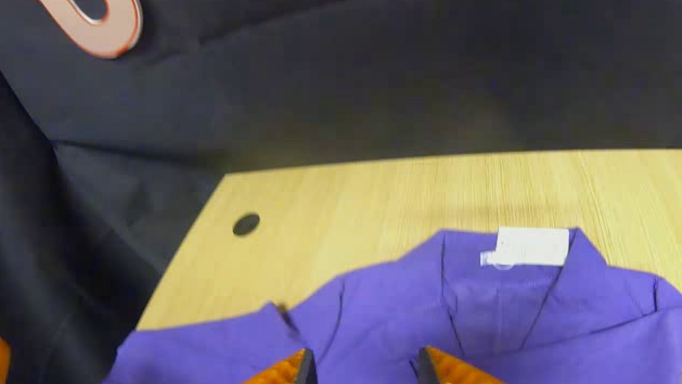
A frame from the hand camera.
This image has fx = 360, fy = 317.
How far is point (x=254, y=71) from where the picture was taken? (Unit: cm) The camera is 42.3 cm from point (x=254, y=71).
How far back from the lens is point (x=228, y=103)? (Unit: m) It's about 0.488 m away.
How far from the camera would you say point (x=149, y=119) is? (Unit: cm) Maybe 54.7 cm.
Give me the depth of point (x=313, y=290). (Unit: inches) It's about 17.2 in away.
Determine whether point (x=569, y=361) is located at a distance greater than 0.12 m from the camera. Yes
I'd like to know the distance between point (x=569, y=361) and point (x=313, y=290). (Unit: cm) Just about 32.2 cm.
